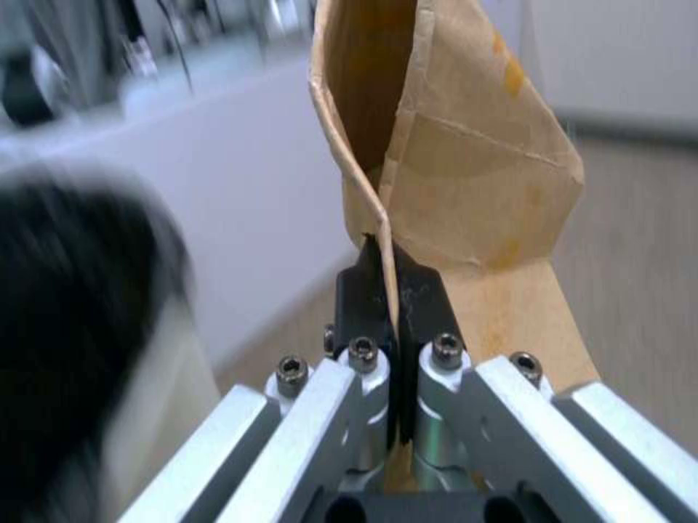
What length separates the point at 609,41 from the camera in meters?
1.101

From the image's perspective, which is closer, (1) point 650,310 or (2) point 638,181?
(1) point 650,310

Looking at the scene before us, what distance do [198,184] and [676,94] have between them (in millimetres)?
1316

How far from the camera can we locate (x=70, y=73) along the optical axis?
152.0 centimetres

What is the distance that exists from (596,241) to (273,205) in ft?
2.564

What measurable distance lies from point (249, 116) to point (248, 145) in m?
0.040

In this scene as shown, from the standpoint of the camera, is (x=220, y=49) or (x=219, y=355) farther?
(x=220, y=49)

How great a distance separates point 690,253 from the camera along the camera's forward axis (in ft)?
2.571

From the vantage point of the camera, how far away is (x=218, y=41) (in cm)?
113.1

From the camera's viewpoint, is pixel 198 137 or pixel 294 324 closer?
pixel 198 137

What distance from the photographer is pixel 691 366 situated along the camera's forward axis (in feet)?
1.952

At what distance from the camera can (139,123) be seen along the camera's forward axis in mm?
543

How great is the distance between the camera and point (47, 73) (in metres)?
1.711

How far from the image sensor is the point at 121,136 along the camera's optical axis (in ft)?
1.739

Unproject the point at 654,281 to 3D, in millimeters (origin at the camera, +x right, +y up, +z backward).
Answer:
(647, -31, -746)

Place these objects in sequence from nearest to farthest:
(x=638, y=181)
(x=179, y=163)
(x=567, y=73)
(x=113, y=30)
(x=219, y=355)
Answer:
(x=179, y=163), (x=219, y=355), (x=638, y=181), (x=567, y=73), (x=113, y=30)

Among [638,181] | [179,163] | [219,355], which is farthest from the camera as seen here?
[638,181]

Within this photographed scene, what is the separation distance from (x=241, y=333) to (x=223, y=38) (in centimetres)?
76.8

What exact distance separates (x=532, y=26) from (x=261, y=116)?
107.5cm

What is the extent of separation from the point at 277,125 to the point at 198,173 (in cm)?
17.0

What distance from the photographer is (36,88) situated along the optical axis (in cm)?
164.6

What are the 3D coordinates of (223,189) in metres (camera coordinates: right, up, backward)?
(-0.235, 0.101, -0.657)

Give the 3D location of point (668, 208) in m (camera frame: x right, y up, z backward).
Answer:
(0.829, 0.105, -0.914)
